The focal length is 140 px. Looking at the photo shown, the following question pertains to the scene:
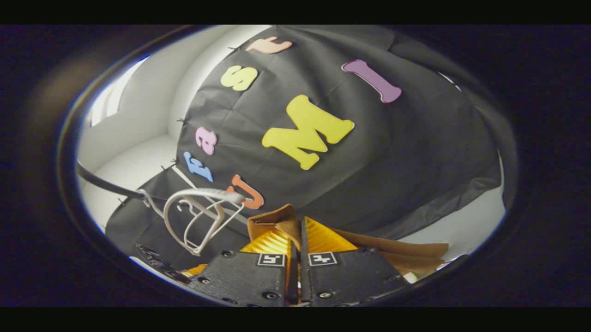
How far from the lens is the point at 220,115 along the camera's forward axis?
61.4cm

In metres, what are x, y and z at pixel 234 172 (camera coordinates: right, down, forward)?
(-0.392, -0.036, 0.830)

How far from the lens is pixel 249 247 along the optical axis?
8.7 centimetres

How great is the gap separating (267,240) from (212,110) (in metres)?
0.843

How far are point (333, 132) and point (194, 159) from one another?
91.8cm

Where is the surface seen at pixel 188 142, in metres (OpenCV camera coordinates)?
(-0.775, -0.283, 0.737)

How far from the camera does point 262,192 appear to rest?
0.898 meters

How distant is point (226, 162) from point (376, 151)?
0.840m

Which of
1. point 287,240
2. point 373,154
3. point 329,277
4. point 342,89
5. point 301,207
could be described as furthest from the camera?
point 301,207

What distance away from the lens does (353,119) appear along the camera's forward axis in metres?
0.493

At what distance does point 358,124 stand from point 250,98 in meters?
0.512

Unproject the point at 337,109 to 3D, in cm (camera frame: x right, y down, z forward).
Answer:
(17.0, -31.3, 48.2)

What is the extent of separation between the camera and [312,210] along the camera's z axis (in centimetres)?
93.2

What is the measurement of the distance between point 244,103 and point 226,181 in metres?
0.602

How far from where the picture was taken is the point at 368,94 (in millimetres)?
389

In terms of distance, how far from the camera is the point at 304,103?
500 millimetres

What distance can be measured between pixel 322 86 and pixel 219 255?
0.612 meters

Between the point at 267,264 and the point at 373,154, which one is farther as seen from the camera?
the point at 373,154

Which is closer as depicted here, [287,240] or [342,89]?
[287,240]

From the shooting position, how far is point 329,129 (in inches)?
21.86

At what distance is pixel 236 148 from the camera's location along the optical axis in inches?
28.93

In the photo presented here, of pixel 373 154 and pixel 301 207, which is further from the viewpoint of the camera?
pixel 301 207

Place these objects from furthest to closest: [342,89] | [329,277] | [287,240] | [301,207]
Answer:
[301,207], [342,89], [287,240], [329,277]
